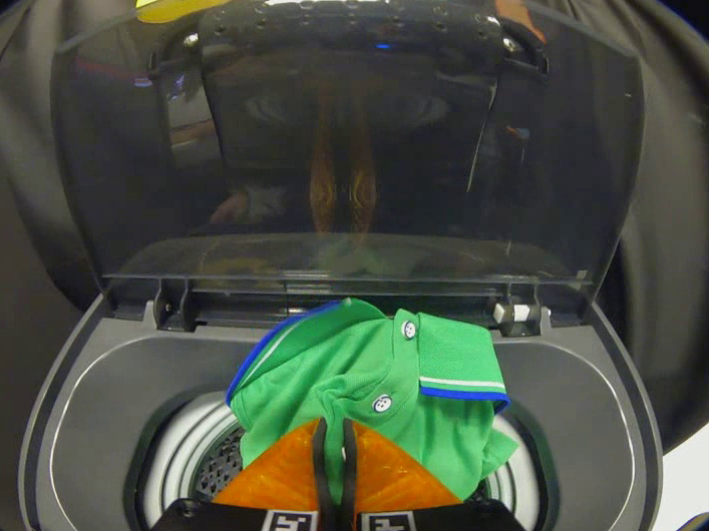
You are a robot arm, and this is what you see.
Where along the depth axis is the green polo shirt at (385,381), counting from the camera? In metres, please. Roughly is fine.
I'd say 0.13 metres.
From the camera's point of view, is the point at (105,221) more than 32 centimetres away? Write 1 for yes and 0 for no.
0
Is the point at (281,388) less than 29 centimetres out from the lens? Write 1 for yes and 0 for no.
1
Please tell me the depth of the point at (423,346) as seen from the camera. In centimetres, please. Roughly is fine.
It's about 14 centimetres away.
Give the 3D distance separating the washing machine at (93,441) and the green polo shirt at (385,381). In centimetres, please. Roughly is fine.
Estimated: 18 centimetres.
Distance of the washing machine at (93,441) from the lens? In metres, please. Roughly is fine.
Looks like 0.12 metres.
